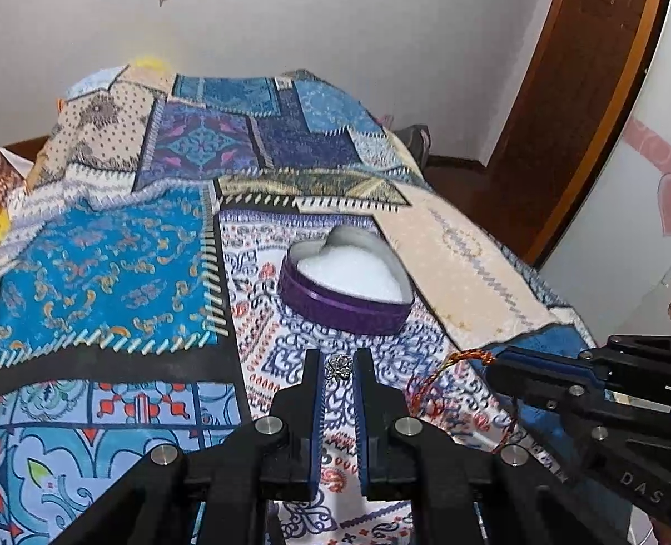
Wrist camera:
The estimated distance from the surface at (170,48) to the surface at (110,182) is 1047mm.
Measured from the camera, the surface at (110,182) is 409mm away.
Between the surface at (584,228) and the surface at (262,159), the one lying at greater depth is the surface at (584,228).
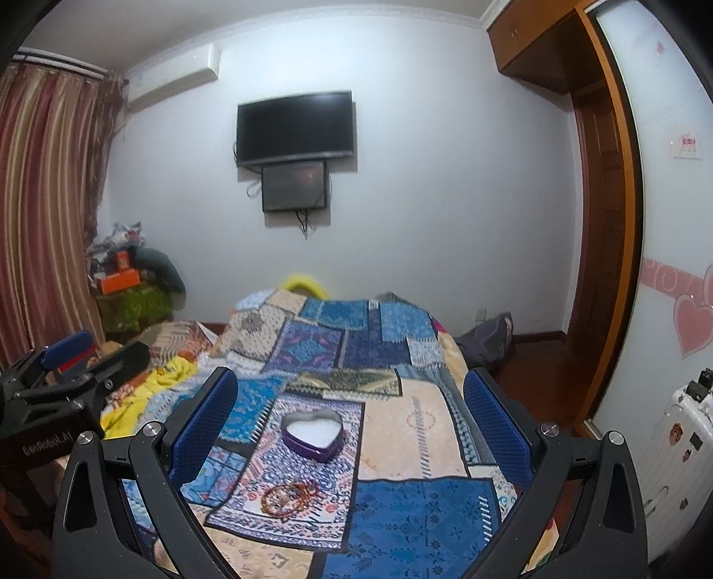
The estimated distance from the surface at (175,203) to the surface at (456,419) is 2038mm.
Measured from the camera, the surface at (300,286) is 1727mm away.
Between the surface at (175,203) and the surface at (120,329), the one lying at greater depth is the surface at (175,203).
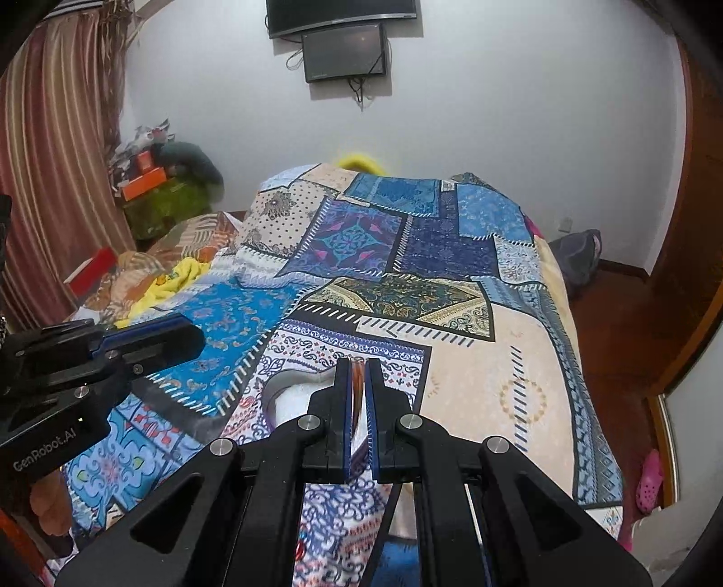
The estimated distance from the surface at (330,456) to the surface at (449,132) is 1430mm.
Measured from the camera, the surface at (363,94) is 1091mm away.
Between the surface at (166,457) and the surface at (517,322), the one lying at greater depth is the surface at (517,322).
